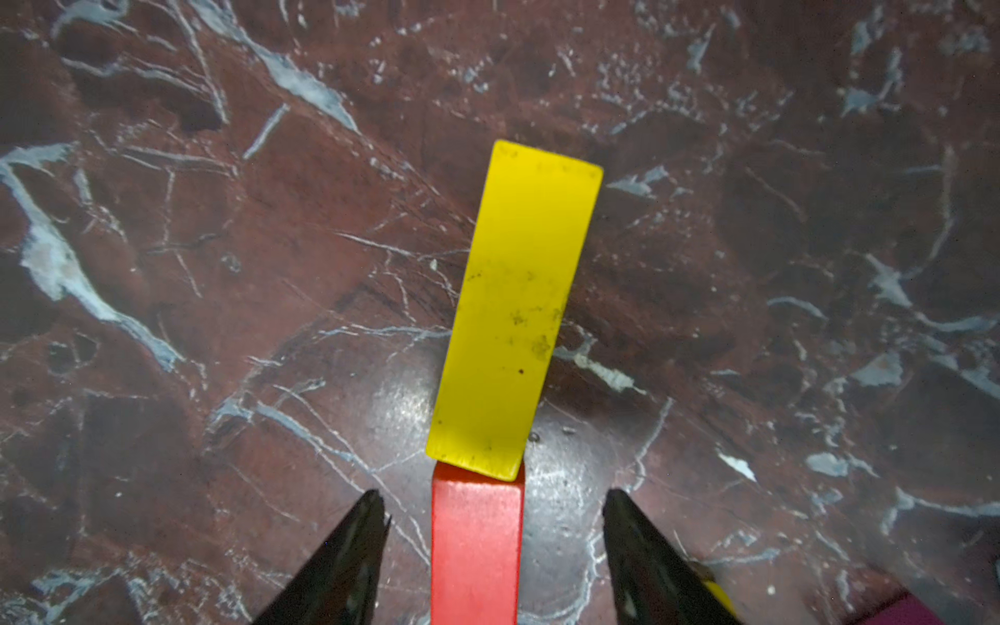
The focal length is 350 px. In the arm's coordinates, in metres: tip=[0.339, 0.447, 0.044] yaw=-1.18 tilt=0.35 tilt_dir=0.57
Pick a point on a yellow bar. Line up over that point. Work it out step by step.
Yellow bar: pixel (514, 309)
Spot straight below the gripper: (497, 476)
Gap right in the image ≈ 0.004 m
Gap up in the image ≈ 0.049 m
Image right, in the arm's axes = (cos(yaw), sin(yaw)) = (cos(-1.18), sin(-1.18)) = (0.381, -0.925)
Image up, in the arm's axes = (-sin(yaw), cos(yaw)) = (0.925, 0.381)
Move = gap right · image right + gap up · image up = 0.004 · (0.381, -0.925) + 0.049 · (0.925, 0.381) = (0.047, 0.015) m
New position = tip + move = (0.339, 0.447) + (0.047, 0.015) = (0.386, 0.462) m
Distance to move = √(0.047² + 0.015²) = 0.049 m
Lined up before moving (within 0.02 m)? 0.049 ≥ 0.02, so no
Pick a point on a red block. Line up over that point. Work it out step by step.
Red block: pixel (475, 546)
Spot straight below the gripper: (497, 476)
Gap right in the image ≈ -0.006 m
Gap up in the image ≈ -0.023 m
Image right, in the arm's axes = (cos(yaw), sin(yaw)) = (cos(-1.18), sin(-1.18)) = (0.381, -0.925)
Image up, in the arm's axes = (-sin(yaw), cos(yaw)) = (0.925, 0.381)
Move = gap right · image right + gap up · image up = -0.006 · (0.381, -0.925) + (-0.023) · (0.925, 0.381) = (-0.024, -0.003) m
New position = tip + move = (0.339, 0.447) + (-0.024, -0.003) = (0.315, 0.444) m
Distance to move = √((-0.024)² + (-0.003)²) = 0.024 m
Lined up before moving (within 0.02 m)? 0.024 ≥ 0.02, so no
